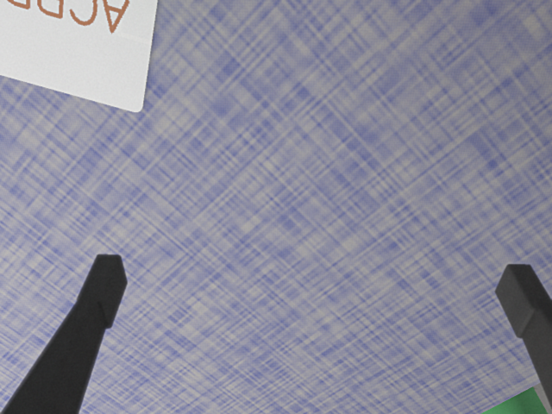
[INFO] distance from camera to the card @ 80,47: 17.9 cm.
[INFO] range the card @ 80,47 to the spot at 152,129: 4.1 cm.
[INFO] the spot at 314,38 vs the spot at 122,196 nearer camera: The spot at 314,38.
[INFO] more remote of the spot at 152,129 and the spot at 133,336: The spot at 133,336.
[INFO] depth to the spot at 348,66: 17.7 cm.
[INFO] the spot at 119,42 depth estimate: 17.7 cm.
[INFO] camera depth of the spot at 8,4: 17.4 cm.
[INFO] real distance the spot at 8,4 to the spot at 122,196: 8.5 cm.
